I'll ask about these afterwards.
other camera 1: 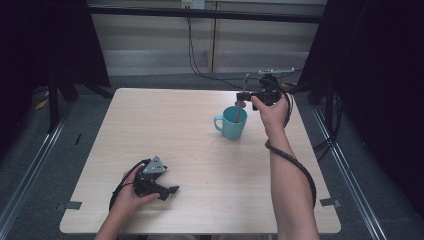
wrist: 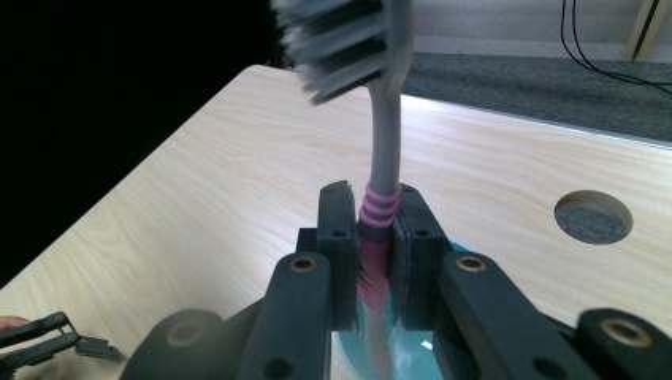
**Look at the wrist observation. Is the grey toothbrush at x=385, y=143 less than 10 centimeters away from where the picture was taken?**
Yep

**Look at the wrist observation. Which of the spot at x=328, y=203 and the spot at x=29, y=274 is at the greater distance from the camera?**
The spot at x=29, y=274

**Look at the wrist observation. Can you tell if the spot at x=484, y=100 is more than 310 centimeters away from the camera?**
Nope

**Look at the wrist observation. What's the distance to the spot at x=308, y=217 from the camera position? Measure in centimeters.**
36.2 centimeters

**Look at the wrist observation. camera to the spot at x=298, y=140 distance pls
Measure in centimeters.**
44.4 centimeters

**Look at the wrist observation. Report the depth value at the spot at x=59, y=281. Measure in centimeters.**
43.6 centimeters

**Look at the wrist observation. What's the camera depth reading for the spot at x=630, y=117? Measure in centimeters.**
103.5 centimeters

